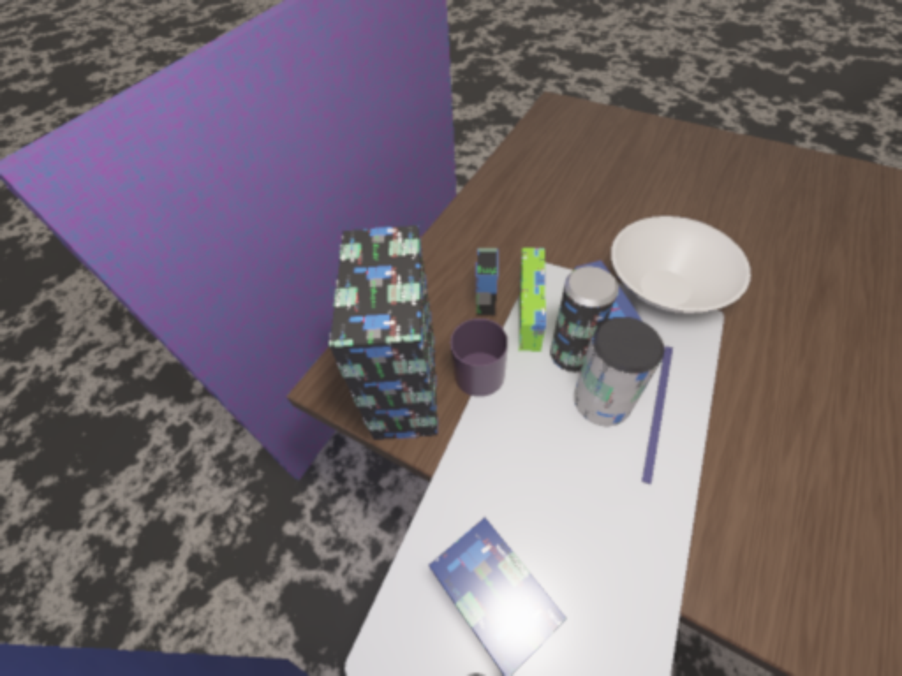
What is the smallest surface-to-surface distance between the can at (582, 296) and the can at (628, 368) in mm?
about 9 mm
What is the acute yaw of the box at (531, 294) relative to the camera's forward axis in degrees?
about 10°
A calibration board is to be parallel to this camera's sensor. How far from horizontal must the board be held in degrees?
about 35°
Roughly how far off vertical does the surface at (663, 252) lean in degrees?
about 46°
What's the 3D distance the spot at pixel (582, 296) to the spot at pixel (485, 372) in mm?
about 129 mm
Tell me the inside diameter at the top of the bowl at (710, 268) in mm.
about 157 mm
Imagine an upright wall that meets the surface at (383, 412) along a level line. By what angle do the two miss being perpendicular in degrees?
about 90°
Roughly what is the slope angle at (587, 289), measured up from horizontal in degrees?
about 1°
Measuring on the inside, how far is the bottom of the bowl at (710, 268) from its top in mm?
about 52 mm
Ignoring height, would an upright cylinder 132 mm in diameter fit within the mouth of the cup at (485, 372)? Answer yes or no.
no
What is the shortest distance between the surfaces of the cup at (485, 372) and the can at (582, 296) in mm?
about 58 mm
